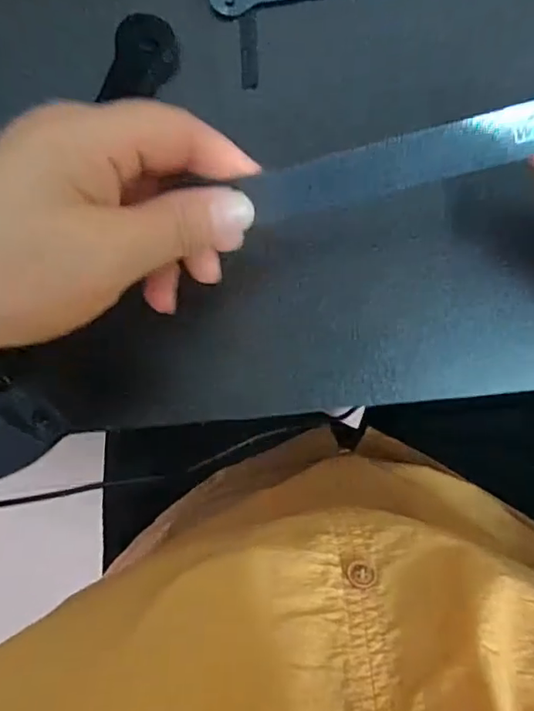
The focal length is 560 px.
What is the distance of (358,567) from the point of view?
256mm

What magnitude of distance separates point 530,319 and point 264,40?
8.09 inches

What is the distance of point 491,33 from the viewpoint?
0.286m

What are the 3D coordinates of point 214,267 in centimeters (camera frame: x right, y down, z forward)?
(-2.2, -3.8, 23.9)

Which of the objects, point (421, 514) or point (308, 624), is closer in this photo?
point (308, 624)

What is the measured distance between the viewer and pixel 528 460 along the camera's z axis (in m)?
0.748

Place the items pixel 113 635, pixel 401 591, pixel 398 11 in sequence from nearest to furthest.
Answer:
pixel 113 635
pixel 401 591
pixel 398 11

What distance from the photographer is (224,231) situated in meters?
0.216

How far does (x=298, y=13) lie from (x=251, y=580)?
28.2cm

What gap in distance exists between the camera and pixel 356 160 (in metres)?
0.207

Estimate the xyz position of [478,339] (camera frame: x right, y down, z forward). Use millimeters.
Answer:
(118, -9, 308)

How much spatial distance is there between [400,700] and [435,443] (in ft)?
2.114

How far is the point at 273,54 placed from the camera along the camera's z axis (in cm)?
29.0

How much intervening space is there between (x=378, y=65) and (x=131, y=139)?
0.173 m

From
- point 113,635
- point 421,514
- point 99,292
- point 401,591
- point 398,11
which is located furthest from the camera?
point 421,514

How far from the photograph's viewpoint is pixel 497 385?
305 millimetres

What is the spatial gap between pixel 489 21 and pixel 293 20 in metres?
0.104

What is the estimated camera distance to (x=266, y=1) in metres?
0.285

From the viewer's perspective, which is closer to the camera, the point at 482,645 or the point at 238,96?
the point at 482,645

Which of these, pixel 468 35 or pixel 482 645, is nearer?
pixel 482 645

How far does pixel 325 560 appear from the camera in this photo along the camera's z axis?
25.8cm

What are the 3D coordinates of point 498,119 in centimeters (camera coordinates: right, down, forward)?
(8.4, -8.6, 19.5)

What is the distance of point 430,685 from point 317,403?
0.509 feet
